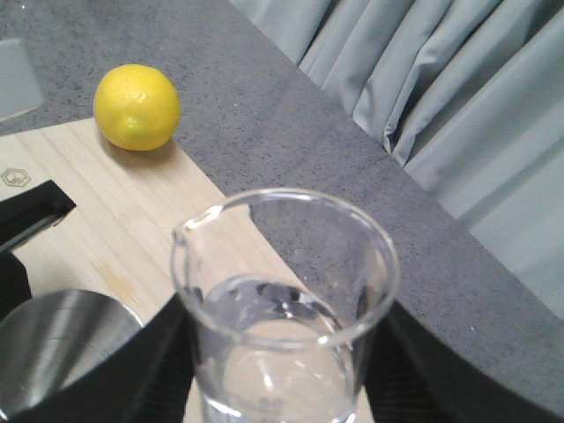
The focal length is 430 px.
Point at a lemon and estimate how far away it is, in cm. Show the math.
Pixel: (136, 99)
Edges: (137, 64), (137, 150)
Span in the image = 150 - 64 = 86 px
Real span: about 6.6 cm
Depth = focal length * real span / span in the image = 430 * 6.6 / 86 = 33.0 cm
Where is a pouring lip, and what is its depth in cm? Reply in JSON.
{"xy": [371, 317], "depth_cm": 9.9}
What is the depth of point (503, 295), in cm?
54.2
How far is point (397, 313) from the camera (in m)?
0.099
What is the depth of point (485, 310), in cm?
50.1
